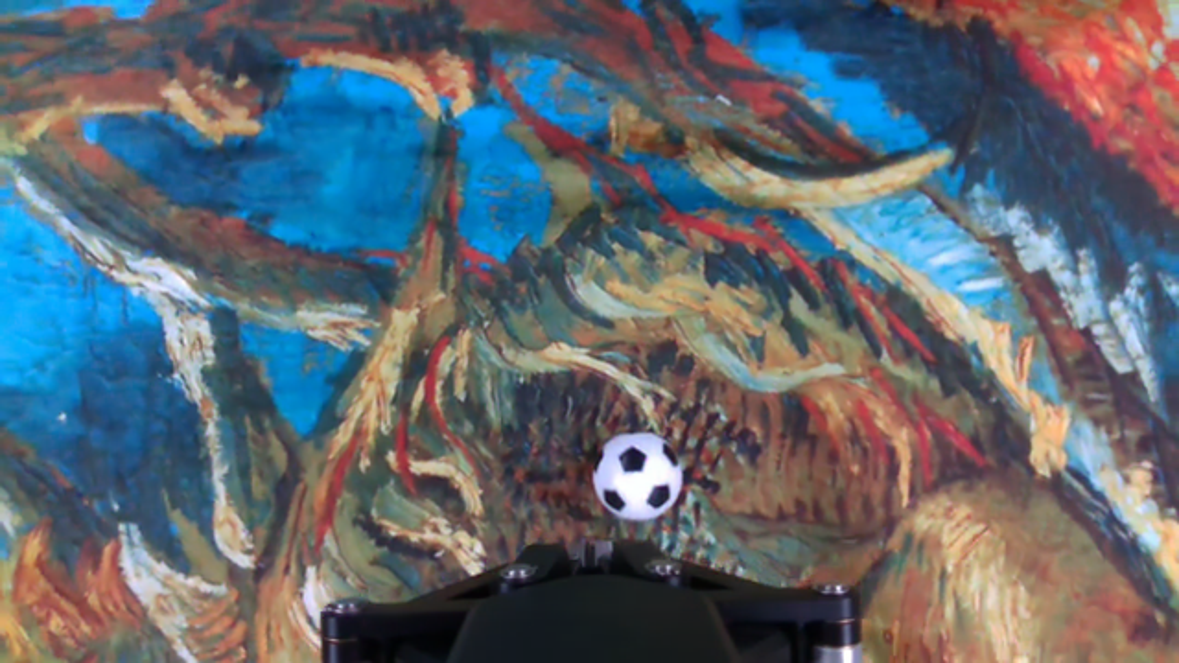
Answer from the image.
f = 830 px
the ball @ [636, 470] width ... 3 cm
